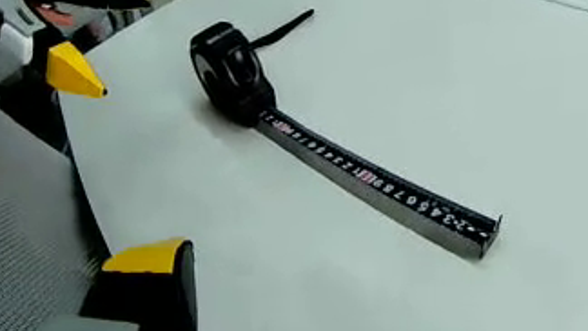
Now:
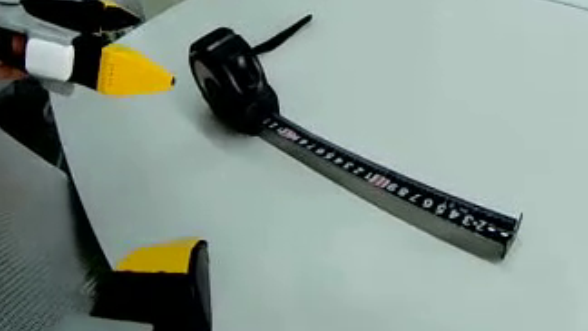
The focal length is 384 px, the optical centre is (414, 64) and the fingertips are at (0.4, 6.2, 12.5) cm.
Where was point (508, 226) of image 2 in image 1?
[487, 227]
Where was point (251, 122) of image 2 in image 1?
[247, 115]
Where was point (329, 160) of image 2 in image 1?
[320, 155]
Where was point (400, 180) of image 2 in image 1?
[386, 177]
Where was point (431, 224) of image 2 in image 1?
[414, 222]
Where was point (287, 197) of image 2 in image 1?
[281, 190]
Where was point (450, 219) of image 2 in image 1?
[432, 217]
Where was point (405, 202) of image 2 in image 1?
[390, 199]
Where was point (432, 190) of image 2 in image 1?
[416, 187]
